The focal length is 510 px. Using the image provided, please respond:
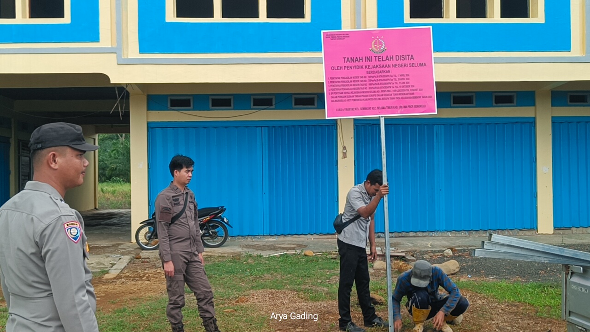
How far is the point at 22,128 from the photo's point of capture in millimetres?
14742

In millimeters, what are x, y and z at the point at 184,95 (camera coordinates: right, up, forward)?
(-2370, 1509, 10852)

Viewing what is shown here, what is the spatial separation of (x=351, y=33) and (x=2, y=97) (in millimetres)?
12047

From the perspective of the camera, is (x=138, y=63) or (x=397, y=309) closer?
(x=397, y=309)

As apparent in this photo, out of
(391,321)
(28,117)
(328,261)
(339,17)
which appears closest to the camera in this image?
(391,321)

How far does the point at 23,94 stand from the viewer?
13.5 metres

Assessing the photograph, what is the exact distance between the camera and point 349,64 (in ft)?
15.3

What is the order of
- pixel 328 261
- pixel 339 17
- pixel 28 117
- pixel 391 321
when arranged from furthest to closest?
pixel 28 117, pixel 339 17, pixel 328 261, pixel 391 321

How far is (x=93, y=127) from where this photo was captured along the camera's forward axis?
62.3 ft

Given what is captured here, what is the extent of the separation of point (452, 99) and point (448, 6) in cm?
200

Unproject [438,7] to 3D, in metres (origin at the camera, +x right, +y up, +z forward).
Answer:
(3.09, 3.42, 10.90)

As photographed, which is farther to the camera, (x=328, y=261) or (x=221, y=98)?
(x=221, y=98)

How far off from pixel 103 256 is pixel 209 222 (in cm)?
201

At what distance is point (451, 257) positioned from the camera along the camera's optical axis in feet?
28.7

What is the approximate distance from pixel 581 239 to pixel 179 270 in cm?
917

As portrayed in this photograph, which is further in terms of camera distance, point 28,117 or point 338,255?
point 28,117

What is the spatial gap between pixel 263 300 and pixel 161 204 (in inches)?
83.1

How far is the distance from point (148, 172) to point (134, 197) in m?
0.61

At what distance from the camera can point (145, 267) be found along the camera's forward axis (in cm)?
836

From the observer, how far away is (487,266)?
7801 mm

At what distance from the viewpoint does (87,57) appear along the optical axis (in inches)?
378

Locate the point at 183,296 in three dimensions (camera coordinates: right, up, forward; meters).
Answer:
(-1.01, -1.18, 4.57)

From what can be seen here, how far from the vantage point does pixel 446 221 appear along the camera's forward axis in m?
11.2
